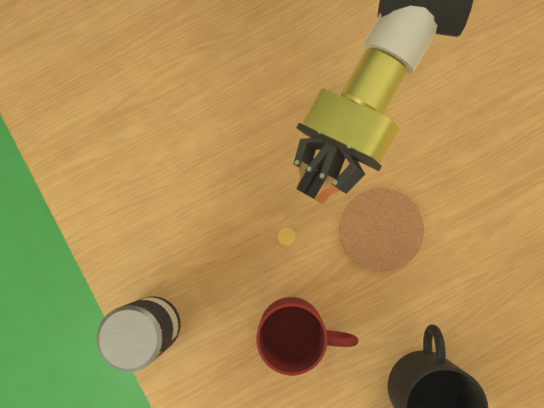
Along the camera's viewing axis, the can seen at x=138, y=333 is 63.0 cm out.
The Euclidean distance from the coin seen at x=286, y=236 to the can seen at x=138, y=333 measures 21.5 cm.
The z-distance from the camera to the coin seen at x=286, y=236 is 75.3 cm.
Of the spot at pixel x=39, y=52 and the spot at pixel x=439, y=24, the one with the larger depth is the spot at pixel x=39, y=52.
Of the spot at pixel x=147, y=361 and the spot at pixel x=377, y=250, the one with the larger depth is the spot at pixel x=377, y=250.
